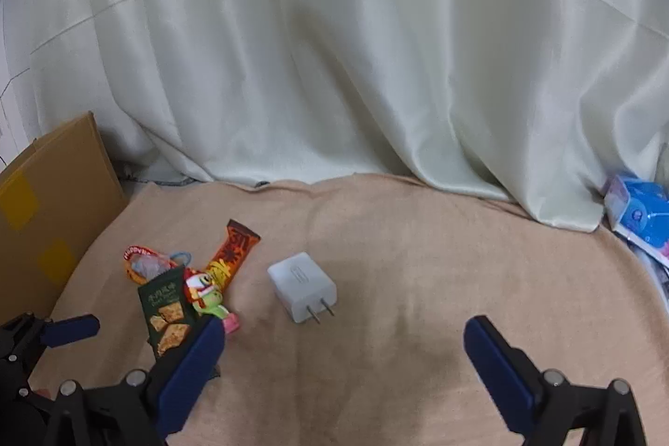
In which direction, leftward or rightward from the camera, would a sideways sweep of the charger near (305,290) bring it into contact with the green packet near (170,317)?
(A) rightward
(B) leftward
(B)
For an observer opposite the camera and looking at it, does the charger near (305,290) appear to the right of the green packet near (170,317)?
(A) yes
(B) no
(B)
